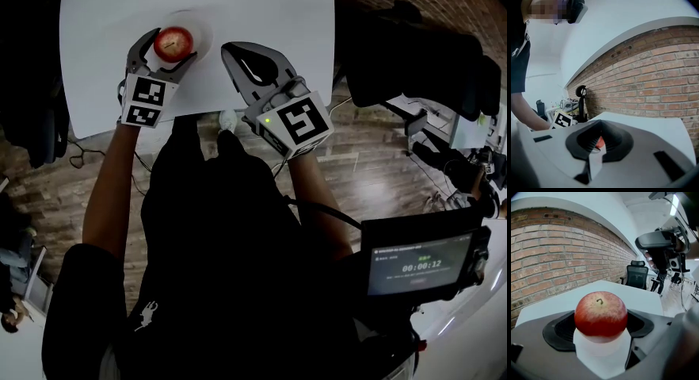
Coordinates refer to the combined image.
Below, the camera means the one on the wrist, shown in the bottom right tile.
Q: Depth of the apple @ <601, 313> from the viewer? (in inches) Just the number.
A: 2.1
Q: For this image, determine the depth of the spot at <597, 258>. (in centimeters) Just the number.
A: 54.8
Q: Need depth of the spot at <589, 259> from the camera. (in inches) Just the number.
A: 18.8
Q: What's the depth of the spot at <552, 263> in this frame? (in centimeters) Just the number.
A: 25.3
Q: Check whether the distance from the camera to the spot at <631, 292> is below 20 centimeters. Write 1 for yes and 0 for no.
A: 0
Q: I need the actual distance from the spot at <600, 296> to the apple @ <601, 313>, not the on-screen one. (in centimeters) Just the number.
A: 2.3
